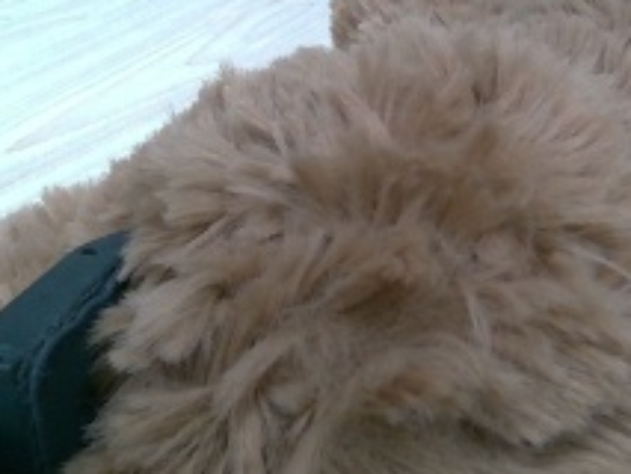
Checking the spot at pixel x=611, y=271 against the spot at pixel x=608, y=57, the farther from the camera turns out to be the spot at pixel x=608, y=57.
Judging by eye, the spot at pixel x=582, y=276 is 3 in from the camera.
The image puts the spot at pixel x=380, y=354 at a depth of 3 in.
